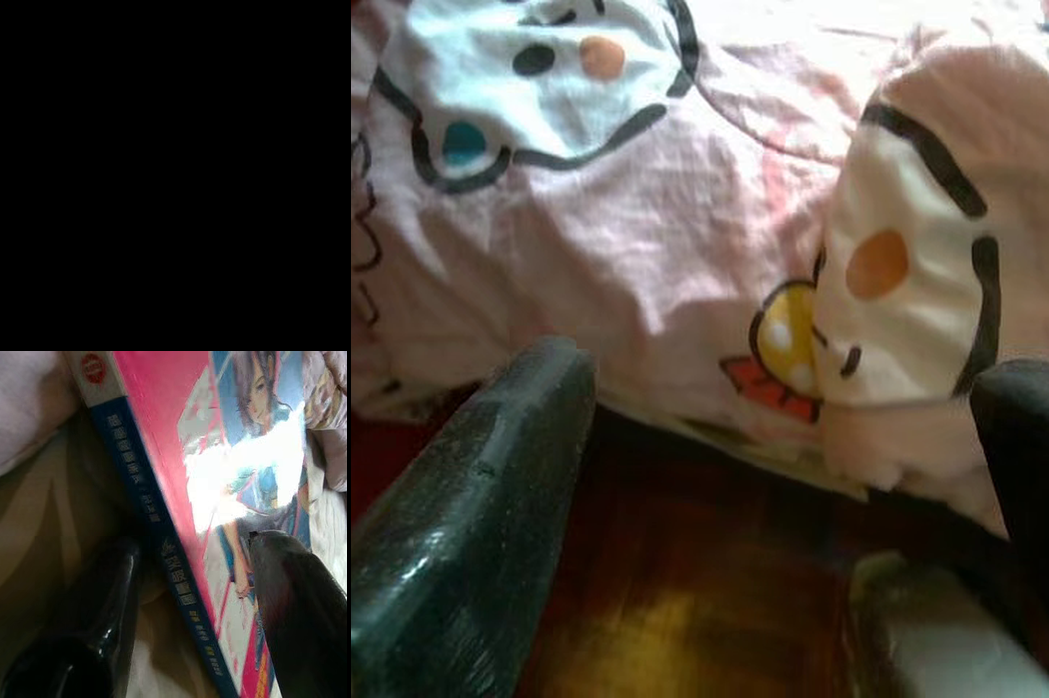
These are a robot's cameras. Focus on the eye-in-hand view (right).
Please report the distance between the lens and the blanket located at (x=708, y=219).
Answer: 28 centimeters
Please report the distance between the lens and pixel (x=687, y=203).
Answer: 28 centimeters
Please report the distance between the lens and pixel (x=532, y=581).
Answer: 7 centimeters
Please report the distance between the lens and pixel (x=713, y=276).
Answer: 28 centimeters
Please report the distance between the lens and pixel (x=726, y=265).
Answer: 28 centimeters
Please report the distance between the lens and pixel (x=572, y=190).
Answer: 29 centimeters
